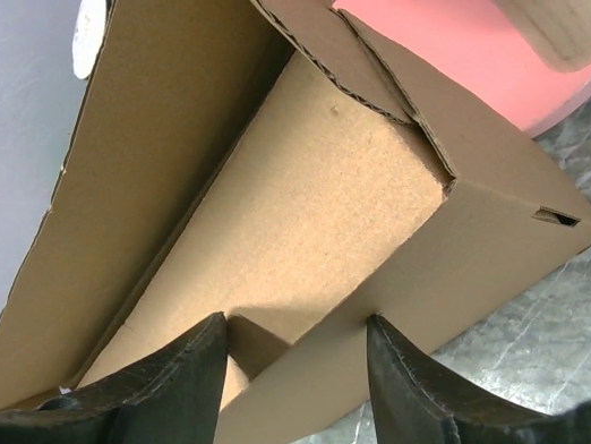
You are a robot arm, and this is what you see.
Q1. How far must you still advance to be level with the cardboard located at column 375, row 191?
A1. 7 millimeters forward.

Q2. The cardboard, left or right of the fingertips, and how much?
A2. That's 22 millimeters right.

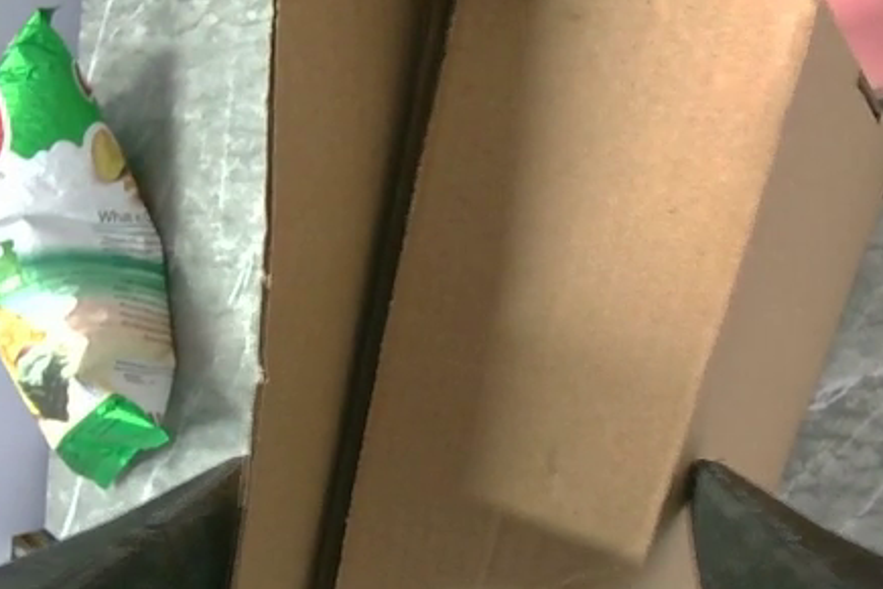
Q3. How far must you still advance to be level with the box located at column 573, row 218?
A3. 22 millimeters forward.

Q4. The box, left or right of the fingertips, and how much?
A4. That's 17 millimeters right.

